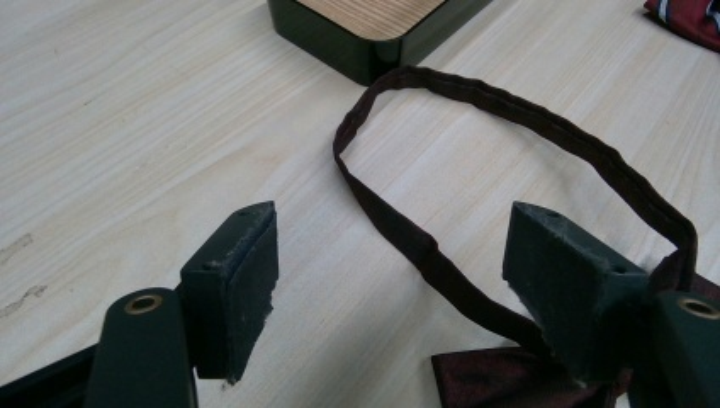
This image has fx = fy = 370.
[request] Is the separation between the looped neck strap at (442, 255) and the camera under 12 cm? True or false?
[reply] false
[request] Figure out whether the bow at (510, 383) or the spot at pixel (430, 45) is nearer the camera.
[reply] bow at (510, 383)
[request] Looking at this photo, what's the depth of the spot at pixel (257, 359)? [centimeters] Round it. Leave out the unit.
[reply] 14
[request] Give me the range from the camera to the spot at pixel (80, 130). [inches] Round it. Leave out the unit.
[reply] 7
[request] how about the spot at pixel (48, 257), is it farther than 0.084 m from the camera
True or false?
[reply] true
